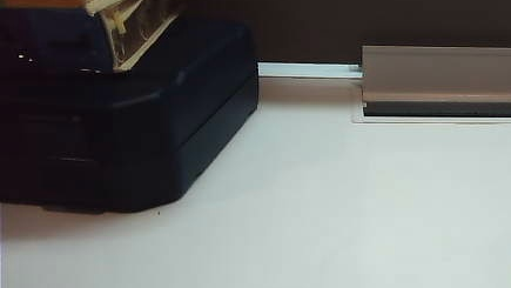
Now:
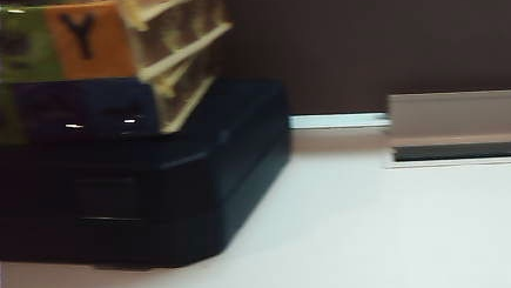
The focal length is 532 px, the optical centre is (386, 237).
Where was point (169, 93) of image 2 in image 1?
[121, 28]
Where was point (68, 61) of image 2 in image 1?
out of view
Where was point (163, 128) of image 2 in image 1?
[118, 66]
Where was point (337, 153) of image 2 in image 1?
[307, 104]
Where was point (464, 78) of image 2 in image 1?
[442, 32]
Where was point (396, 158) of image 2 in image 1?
[366, 112]
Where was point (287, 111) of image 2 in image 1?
[255, 56]
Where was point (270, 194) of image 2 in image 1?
[233, 143]
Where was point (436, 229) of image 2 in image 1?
[400, 187]
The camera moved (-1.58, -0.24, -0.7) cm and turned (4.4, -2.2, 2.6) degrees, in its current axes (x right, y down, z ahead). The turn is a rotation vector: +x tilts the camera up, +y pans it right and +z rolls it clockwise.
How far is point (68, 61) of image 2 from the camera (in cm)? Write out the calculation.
Match in image 1: out of view, so can't triangulate
Depth ≈ 38.5 cm
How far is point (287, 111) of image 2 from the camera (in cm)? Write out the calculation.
Match in image 1: (255, 56)
Lens distortion: small
Without the rotation = (255, 56) rotated by (-4.4, 2.2, -2.6) degrees = (272, 107)
Parallax in x = 272 - 287 = -15 px
Pixels from centre = 272 - 386 = -114 px
Depth = (focal length * move right - pixels from centre * move ahead) / parallax = (532 * (-1.58) - (-114) * (-0.7)) / (-15) = (-840.56 - 79.8) / (-15) = -920.36 / (-15) = 61.4 cm
